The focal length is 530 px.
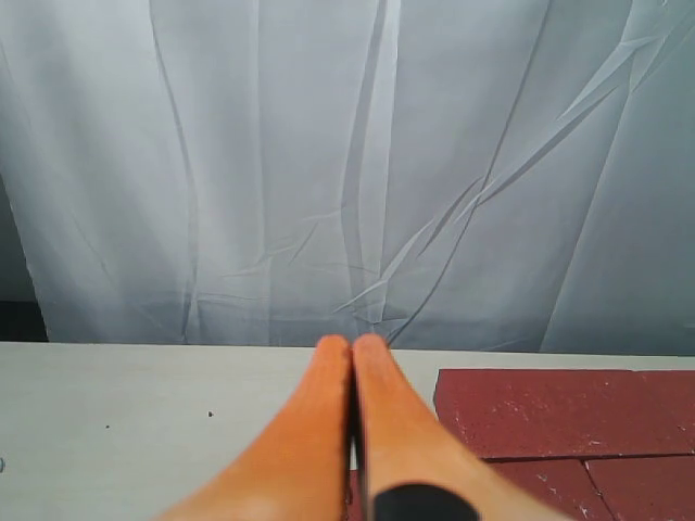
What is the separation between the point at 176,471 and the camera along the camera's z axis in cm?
52.3

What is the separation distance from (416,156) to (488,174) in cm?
9.6

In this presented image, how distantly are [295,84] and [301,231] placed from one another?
18.7 cm

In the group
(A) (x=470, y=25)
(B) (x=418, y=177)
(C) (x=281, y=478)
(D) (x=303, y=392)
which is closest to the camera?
(C) (x=281, y=478)

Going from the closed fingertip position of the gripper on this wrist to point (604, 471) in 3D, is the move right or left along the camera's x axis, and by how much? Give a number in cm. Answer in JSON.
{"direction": "right", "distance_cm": 24.6}

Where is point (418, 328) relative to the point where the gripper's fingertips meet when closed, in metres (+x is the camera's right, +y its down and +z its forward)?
(0.106, 0.103, 0.667)

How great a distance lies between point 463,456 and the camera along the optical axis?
0.07 metres

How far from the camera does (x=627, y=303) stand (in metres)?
0.78

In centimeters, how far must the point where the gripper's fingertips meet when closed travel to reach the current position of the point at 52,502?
49.4

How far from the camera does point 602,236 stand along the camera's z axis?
717mm

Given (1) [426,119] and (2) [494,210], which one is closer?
(1) [426,119]

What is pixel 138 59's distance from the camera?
57.6 cm

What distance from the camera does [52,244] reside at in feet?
2.24

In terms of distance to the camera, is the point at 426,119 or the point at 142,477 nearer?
the point at 142,477

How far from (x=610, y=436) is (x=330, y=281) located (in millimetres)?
370

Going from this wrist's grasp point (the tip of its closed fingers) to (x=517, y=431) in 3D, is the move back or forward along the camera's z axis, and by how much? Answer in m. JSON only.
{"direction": "forward", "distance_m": 0.428}

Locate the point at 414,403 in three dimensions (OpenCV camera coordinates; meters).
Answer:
(0.011, 0.027, 0.087)

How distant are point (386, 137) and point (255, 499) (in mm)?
594

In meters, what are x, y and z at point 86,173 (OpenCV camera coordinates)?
(-0.306, -0.075, 0.637)

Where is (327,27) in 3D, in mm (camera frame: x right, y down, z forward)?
(-19, -221, 567)

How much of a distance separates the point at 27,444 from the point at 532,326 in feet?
2.12

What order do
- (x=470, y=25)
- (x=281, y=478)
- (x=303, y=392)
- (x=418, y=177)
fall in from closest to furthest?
1. (x=281, y=478)
2. (x=303, y=392)
3. (x=470, y=25)
4. (x=418, y=177)

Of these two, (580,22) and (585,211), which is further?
(585,211)

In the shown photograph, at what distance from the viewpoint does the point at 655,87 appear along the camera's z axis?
620 mm

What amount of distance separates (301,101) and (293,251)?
19.8 centimetres

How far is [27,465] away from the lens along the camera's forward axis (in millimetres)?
512

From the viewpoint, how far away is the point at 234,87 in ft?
1.94
